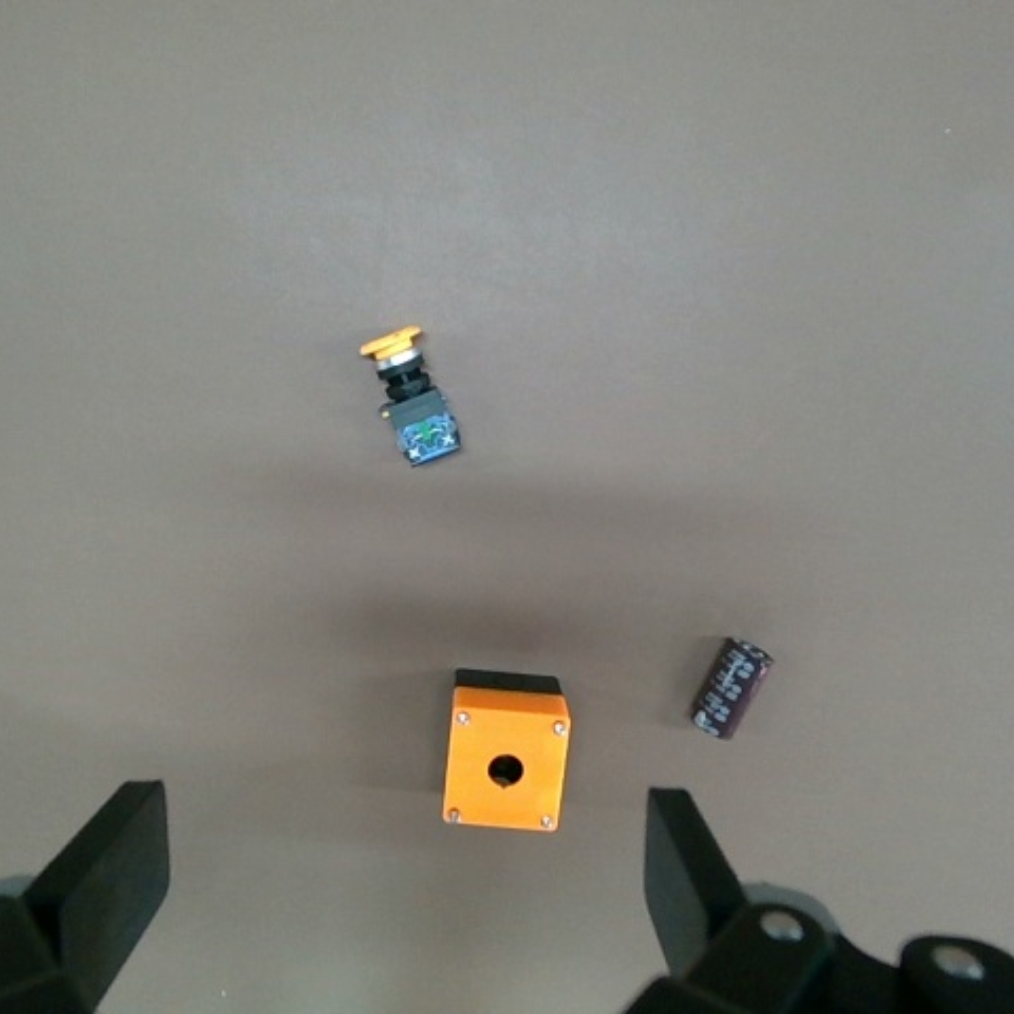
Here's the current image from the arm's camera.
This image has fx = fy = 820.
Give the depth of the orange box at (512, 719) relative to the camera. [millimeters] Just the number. 494
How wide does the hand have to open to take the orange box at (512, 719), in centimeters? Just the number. 6.9
